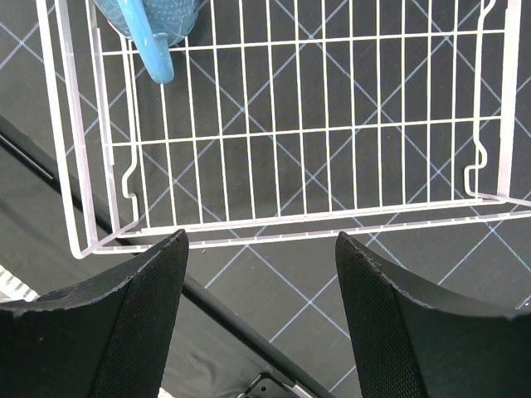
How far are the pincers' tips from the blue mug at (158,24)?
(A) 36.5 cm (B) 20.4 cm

(B)

